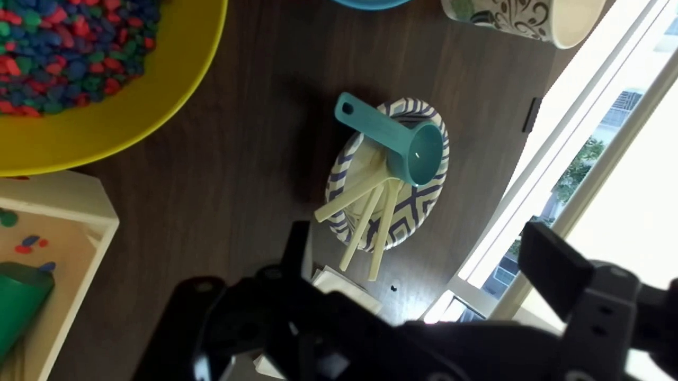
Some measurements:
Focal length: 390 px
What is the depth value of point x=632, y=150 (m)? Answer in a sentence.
The range from the camera to point x=632, y=150 is 0.87 m.
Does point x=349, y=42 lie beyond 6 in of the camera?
yes
